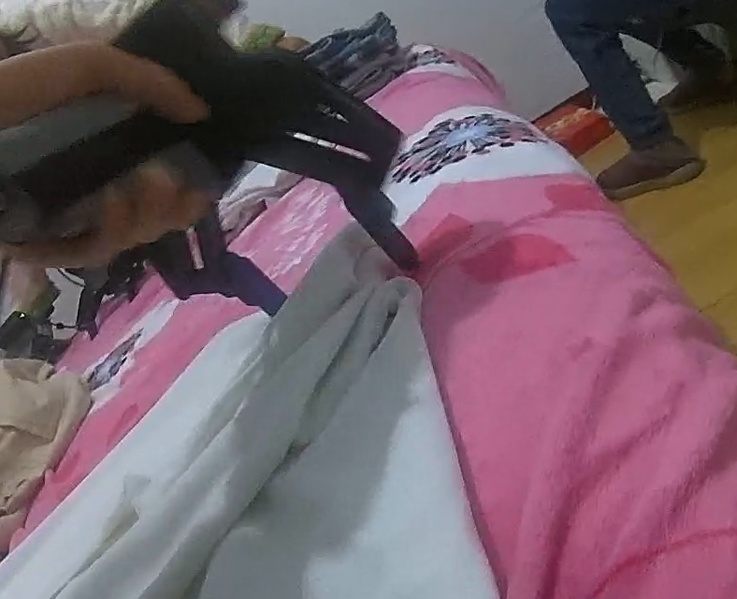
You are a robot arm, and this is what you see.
### Checking: how far is point (475, 303) from my camera right now?
299 millimetres

### What is the distance between point (212, 83) and point (305, 219), measured point to point?
356 millimetres

### depth of point (283, 380)
306 millimetres

### Any idea how far point (475, 303) is from point (283, 380)?
89 millimetres

### camera to point (212, 83) distance pls
275 millimetres

### Give me the depth of point (305, 219).
631 millimetres

### How distant is point (177, 146) from point (693, 208)?
1139 millimetres

### How far does the camera sit from point (177, 146)?
269 millimetres

